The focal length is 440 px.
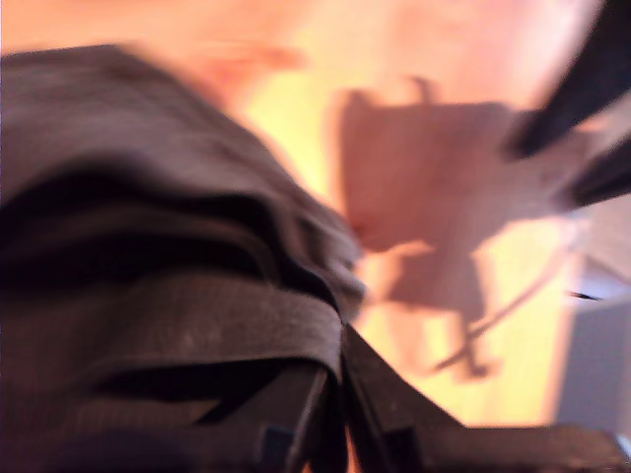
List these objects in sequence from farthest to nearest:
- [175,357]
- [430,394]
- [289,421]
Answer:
[430,394] > [175,357] > [289,421]

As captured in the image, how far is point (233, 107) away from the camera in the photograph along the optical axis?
220 mm

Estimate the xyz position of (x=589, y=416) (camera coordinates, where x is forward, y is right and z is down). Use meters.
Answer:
(0.258, 0.151, 0.098)

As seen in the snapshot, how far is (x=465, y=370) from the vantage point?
0.235 metres

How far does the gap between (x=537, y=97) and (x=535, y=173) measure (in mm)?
60

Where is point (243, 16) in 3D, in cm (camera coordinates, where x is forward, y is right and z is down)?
(23.6, -4.4, -12.1)

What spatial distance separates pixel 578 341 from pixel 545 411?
0.051m

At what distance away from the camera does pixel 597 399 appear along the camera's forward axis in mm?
264

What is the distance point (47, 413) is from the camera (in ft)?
0.364

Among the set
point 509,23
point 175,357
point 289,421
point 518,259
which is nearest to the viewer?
point 289,421

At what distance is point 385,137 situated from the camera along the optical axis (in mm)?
253

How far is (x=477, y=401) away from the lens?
233 millimetres

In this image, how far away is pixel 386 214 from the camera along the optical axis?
0.240 meters

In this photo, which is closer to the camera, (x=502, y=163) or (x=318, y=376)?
(x=318, y=376)

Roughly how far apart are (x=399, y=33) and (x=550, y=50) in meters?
0.134

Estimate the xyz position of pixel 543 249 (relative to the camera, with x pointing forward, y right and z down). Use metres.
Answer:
(0.279, 0.135, 0.003)

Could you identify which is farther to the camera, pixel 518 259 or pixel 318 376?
pixel 518 259

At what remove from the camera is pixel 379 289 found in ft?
0.744

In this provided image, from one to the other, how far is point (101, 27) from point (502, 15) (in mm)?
264

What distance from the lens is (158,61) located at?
0.210 m

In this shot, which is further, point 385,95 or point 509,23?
point 509,23

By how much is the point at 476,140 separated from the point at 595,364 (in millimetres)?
154

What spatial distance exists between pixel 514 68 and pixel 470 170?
3.82 inches
